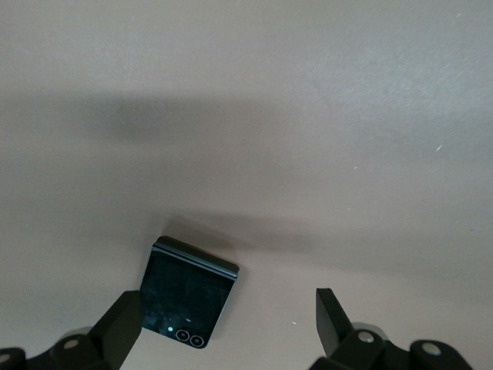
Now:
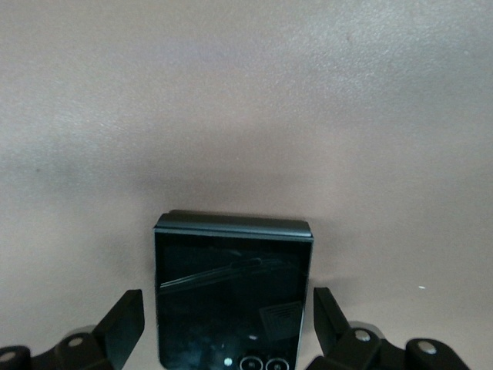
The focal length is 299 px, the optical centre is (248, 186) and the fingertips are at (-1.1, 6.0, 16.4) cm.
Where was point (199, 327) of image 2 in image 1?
[160, 305]
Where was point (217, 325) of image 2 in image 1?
[170, 307]
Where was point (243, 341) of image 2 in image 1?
[182, 320]
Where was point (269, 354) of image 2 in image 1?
[194, 332]
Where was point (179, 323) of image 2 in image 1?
[149, 299]
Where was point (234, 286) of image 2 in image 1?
[186, 289]
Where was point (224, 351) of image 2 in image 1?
[170, 322]
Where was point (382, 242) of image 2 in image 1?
[277, 291]
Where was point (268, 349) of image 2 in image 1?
[194, 329]
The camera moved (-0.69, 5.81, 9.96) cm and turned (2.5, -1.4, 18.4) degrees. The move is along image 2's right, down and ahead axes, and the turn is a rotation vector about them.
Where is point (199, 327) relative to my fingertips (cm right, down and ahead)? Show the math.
Match in image 1: (160, 305)
Lens distortion: small
Without the rotation = (160, 305) rotated by (-2.5, 1.4, -18.4) degrees = (211, 341)
Disparity in y = 341 − 327 = 14 px
Pixels from centre = 341 − 186 = 155 px
Depth = (focal length × move down − pixels from centre × move ahead) / disparity = (299 × 5.81 − 155 × 9.96) / 14 = (1737.19 − 1543.8) / 14 = 193.39 / 14 = 13.8 cm
Right of the camera = (x − centre x) × depth / focal length = (199 − 248) × 13.8 / 299 = -2.3 cm
Down from the camera = (y − centre y) × depth / focal length = (327 − 186) × 13.8 / 299 = 6.5 cm
Offset = (right, down, depth) − fingertips = (-2.3, 6.5, 13.8) − (-1.1, 6.0, 16.4) = (-1.2, 0.5, -2.6) cm
Between the fingers? yes
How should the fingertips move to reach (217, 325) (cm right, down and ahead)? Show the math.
Match in image 1: (170, 307)
Lens distortion: small, but the point shifts too little to triangulate reliably
Estimated depth ≈ 14.5 cm
Right of the camera = (x − centre x) × depth / focal length = (217 − 248) × 14.5 / 299 = -1.5 cm
Down from the camera = (y − centre y) × depth / focal length = (325 − 186) × 14.5 / 299 = 6.7 cm
Offset = (right, down, depth) − fingertips = (-1.5, 6.7, 14.5) − (-1.1, 6.0, 16.4) = (-0.4, 0.7, -1.9) cm
Between the fingers? yes
